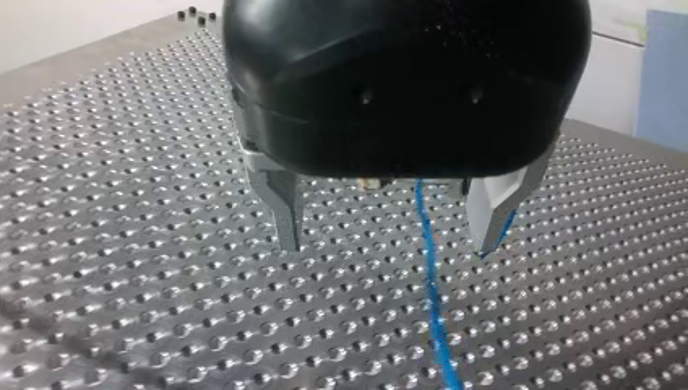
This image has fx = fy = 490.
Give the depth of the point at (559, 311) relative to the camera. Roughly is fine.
33 cm
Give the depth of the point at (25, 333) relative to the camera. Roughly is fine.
24 cm
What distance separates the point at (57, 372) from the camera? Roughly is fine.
23 cm
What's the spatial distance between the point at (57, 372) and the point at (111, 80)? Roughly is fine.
33 cm
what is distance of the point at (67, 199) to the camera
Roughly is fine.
33 cm
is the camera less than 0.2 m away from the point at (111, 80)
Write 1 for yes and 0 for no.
0
